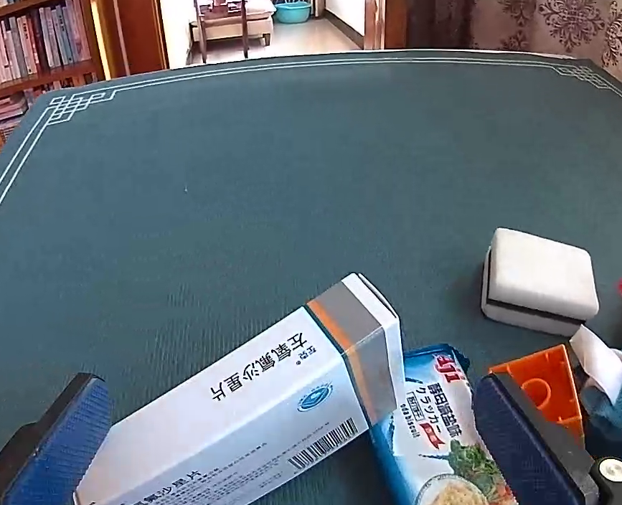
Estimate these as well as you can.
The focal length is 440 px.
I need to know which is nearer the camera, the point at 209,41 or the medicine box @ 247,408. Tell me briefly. the medicine box @ 247,408
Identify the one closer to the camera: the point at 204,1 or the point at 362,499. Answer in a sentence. It looks like the point at 362,499 is nearer.
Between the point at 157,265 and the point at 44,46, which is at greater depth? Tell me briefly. Looks like the point at 44,46.
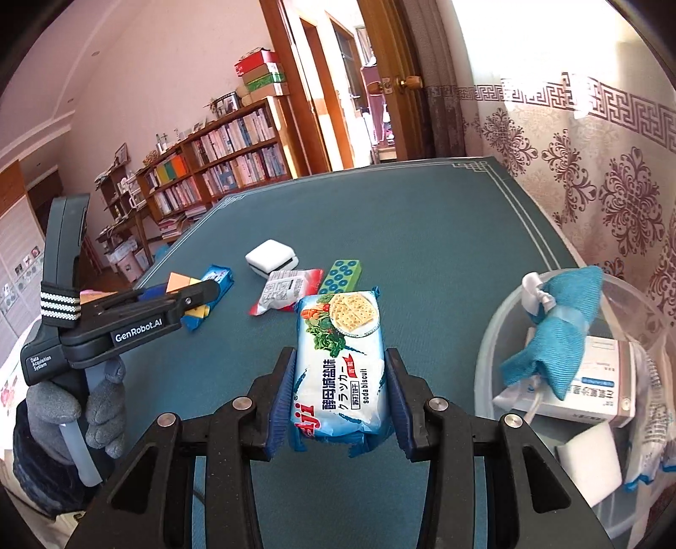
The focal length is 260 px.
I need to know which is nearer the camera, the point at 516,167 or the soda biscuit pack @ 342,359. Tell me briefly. the soda biscuit pack @ 342,359
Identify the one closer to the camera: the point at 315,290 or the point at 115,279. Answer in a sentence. It looks like the point at 315,290 is nearer.
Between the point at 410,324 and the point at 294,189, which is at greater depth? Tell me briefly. Looks like the point at 294,189.
